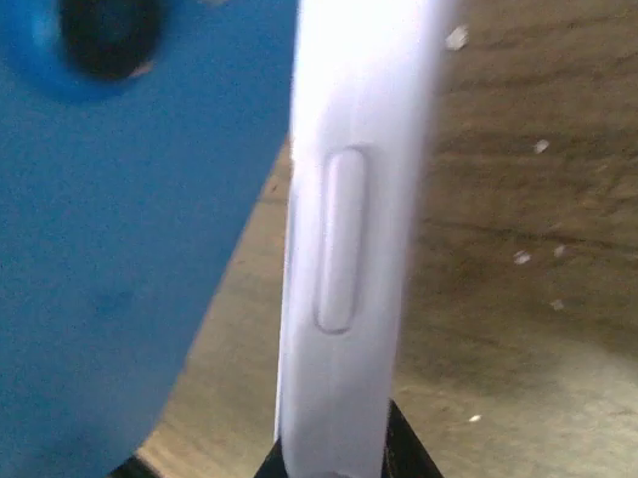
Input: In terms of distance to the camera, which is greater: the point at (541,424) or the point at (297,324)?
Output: The point at (541,424)
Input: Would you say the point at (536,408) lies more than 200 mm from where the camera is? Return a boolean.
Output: False
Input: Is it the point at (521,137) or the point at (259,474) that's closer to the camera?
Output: The point at (259,474)
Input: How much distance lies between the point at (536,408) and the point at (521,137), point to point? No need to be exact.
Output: 69 mm
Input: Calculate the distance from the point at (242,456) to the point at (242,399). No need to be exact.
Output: 31 mm
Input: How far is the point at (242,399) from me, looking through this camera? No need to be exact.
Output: 212 mm
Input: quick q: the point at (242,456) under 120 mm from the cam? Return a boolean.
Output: False
